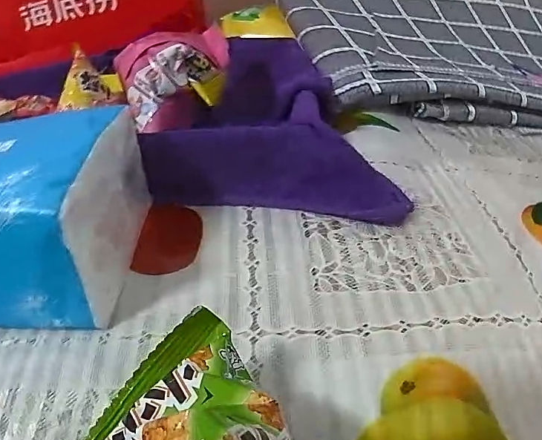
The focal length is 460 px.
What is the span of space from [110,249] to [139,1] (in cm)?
29.3

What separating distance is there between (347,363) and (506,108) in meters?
0.277

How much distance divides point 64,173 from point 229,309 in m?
0.078

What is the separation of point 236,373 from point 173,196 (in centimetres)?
13.2

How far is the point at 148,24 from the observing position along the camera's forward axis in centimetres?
38.0

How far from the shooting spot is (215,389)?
0.315 ft

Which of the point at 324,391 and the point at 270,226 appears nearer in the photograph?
the point at 324,391

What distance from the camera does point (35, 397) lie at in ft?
0.436

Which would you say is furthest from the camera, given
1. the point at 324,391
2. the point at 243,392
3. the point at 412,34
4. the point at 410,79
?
the point at 412,34

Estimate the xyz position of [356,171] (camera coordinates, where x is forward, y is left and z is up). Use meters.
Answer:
(0.212, -0.040, 0.024)

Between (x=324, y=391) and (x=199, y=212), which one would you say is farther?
(x=199, y=212)

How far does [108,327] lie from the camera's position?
0.160m

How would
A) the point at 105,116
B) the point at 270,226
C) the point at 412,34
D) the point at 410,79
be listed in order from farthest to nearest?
the point at 412,34, the point at 410,79, the point at 270,226, the point at 105,116

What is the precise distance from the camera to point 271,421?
91 mm

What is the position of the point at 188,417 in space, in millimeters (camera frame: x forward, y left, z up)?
(86, 17, -40)

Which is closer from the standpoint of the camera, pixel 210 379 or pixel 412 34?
pixel 210 379

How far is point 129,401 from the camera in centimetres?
10.0

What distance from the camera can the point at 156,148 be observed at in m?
0.213

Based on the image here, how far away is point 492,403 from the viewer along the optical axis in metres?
0.132

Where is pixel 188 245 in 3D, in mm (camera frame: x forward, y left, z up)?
(201, 36, -11)

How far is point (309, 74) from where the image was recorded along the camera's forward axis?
11.51 inches

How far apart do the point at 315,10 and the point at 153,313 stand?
31.8 cm

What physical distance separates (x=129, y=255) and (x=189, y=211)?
0.043m
